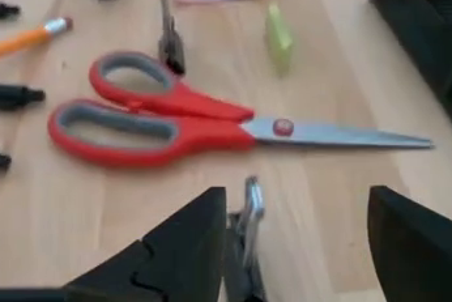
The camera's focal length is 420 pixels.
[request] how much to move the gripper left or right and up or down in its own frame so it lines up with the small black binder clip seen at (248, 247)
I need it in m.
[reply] 0.012 metres left, 0.045 metres down.
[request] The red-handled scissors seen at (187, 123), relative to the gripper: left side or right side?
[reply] Left.
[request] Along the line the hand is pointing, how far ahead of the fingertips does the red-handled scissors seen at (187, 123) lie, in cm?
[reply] 10.1 centimetres.
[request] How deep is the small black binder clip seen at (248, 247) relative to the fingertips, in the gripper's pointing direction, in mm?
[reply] 43 millimetres.
